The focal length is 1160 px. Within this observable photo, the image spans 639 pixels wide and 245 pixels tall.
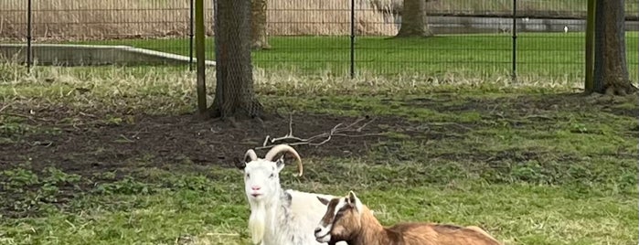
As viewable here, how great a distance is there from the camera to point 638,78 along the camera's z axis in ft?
60.4

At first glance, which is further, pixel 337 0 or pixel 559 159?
pixel 337 0

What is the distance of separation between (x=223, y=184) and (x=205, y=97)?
135 inches

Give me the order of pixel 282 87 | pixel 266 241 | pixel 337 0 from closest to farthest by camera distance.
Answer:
pixel 266 241 < pixel 282 87 < pixel 337 0

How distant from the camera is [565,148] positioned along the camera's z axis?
1056 cm

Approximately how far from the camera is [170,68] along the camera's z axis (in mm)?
20156

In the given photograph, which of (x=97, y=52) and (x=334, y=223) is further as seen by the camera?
(x=97, y=52)

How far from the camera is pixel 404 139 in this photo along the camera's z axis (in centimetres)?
1117

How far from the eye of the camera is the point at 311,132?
11398 millimetres

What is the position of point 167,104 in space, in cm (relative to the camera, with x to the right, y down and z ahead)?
(-178, -21, 1359)

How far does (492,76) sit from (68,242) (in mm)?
12068

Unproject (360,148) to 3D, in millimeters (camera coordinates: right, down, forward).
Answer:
(376, 238, 10586)

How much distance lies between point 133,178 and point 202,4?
3.68 meters

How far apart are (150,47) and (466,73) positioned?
9.40m

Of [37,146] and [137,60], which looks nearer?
[37,146]

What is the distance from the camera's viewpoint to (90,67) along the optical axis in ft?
66.1

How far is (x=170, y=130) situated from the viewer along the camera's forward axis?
37.6 feet

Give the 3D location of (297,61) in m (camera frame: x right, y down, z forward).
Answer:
(-0.42, -1.18, 22.39)

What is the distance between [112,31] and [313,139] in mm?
17982

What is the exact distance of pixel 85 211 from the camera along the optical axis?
784 centimetres

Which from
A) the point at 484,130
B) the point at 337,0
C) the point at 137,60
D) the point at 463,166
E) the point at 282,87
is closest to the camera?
the point at 463,166

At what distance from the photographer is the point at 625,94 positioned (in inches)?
575

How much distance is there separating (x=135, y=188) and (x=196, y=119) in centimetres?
345
